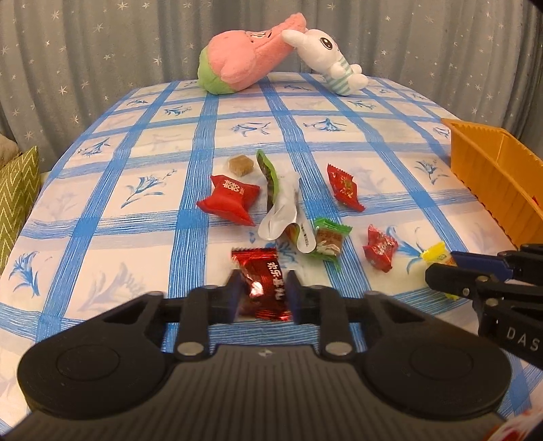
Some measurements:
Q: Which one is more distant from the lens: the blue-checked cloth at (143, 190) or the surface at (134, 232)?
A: blue-checked cloth at (143, 190)
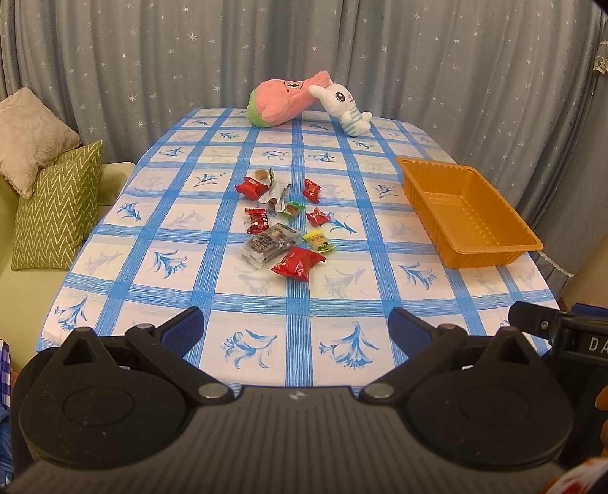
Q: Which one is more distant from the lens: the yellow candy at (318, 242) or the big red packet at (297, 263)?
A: yellow candy
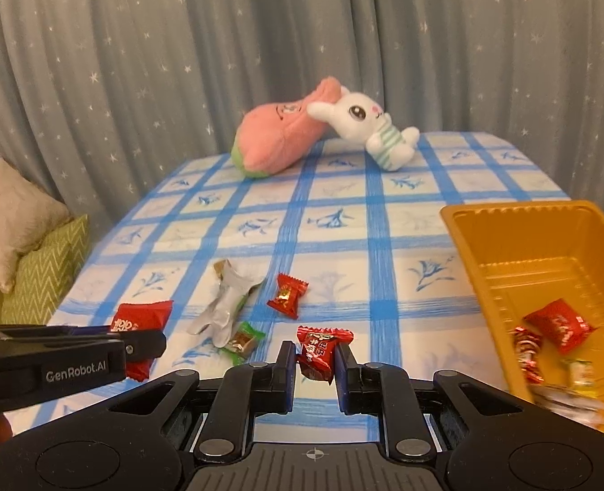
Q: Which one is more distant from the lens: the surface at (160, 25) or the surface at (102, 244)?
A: surface at (160, 25)
